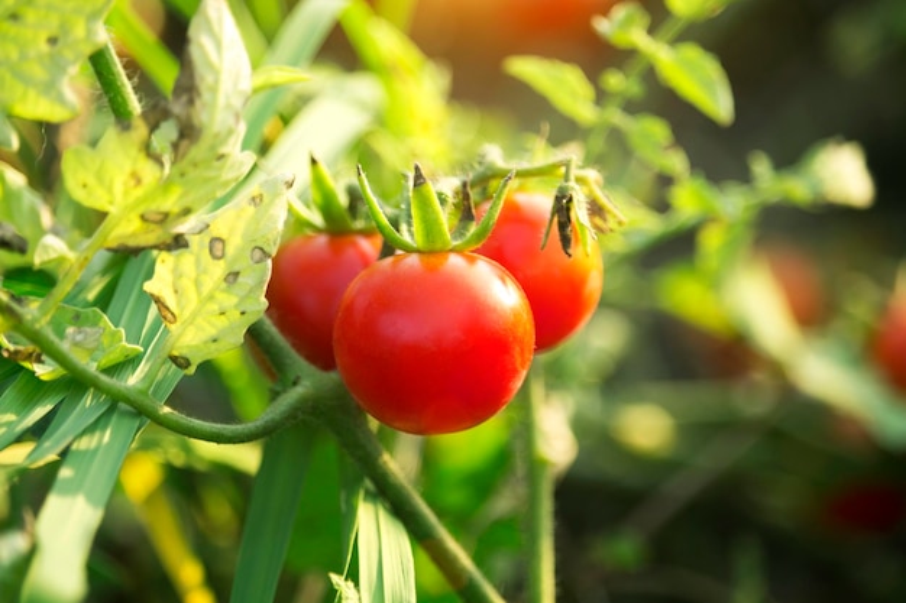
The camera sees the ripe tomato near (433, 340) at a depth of 0.276 m.
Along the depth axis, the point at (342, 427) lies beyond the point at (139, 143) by 0.053 m.
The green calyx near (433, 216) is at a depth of 0.280 m.
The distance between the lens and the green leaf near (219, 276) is 0.272 m.
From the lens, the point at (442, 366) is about 0.276 m away.
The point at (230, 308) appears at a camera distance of 0.273 m.
